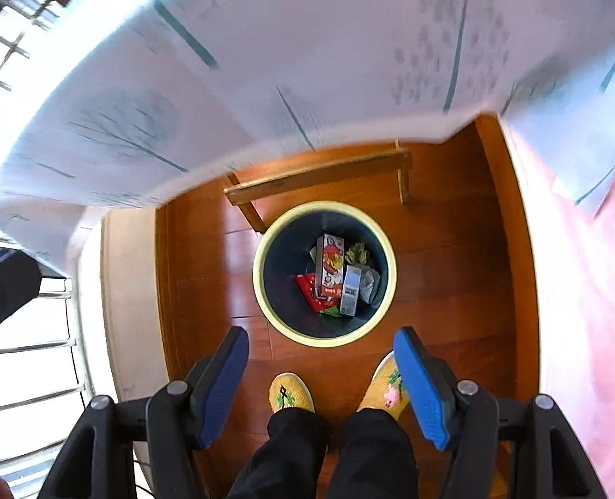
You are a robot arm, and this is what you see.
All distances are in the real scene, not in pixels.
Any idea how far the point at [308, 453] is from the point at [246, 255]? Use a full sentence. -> In the real scene, the point at [308, 453] and the point at [246, 255] are separated by 52.3 cm, point to point.
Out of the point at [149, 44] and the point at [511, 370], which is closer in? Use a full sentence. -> Looking at the point at [149, 44] and the point at [511, 370], the camera sits closer to the point at [149, 44].
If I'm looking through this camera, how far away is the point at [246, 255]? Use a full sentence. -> From the viewpoint of this photo, the point at [246, 255] is 76.5 cm away.
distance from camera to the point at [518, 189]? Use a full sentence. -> Looking through the camera, the point at [518, 189] is about 38.4 cm away.
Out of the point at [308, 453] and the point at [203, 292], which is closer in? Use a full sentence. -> Checking the point at [308, 453] against the point at [203, 292], the one with less depth is the point at [308, 453].
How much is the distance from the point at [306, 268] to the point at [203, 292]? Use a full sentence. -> The vector from the point at [306, 268] to the point at [203, 292] has a length of 32.9 cm.
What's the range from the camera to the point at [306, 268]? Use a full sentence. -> From the viewpoint of this photo, the point at [306, 268] is 69.5 cm away.
